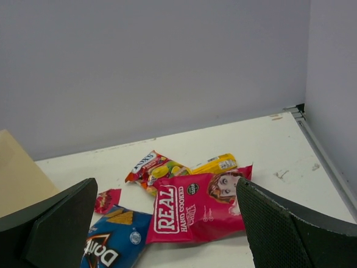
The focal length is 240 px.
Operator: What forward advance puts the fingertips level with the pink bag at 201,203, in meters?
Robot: 0.150 meters
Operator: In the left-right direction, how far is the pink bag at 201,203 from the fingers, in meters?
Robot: 0.072 meters to the right
